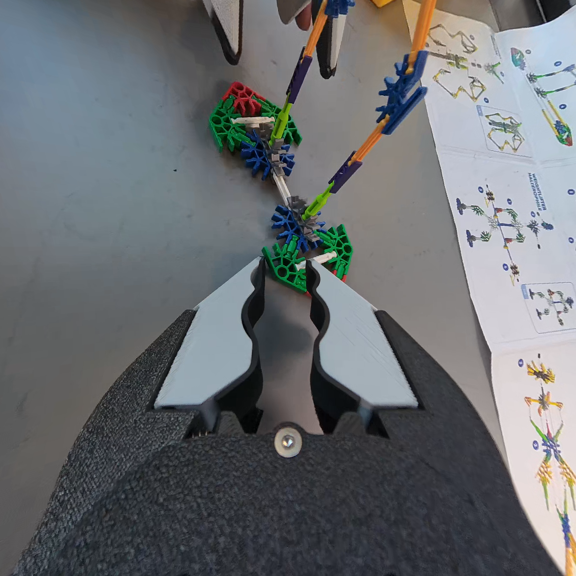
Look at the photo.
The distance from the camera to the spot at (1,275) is 4.6 in.
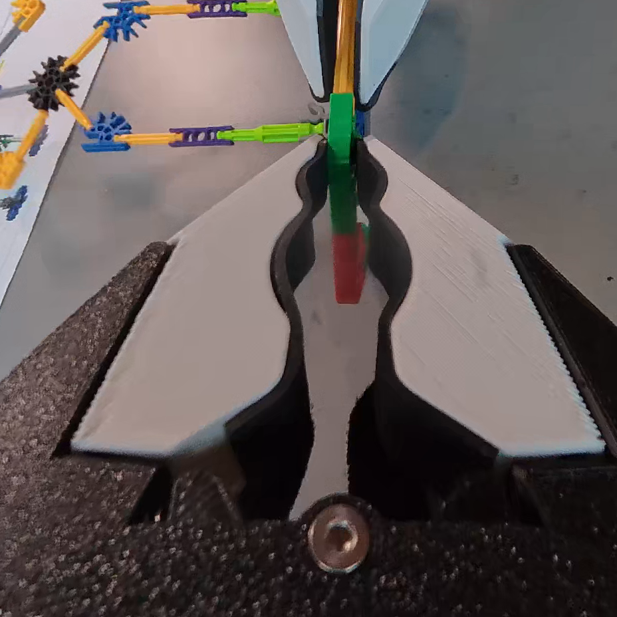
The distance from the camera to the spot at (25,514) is 2.6 in.
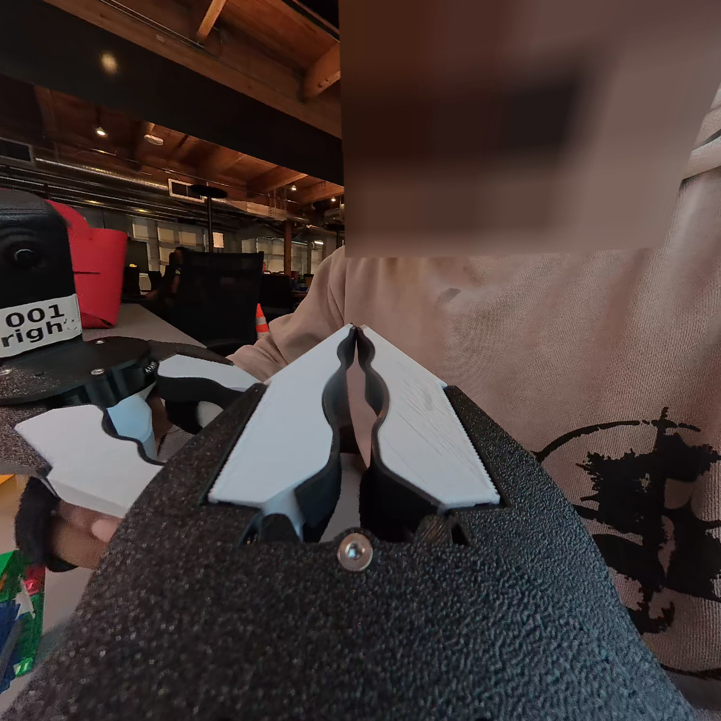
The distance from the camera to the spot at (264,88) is 137.1 in.
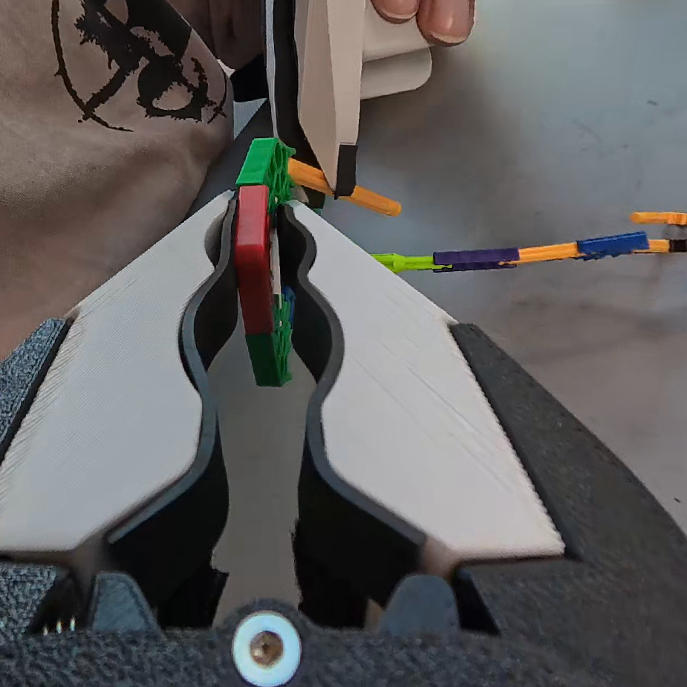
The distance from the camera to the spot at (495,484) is 3.0 in.
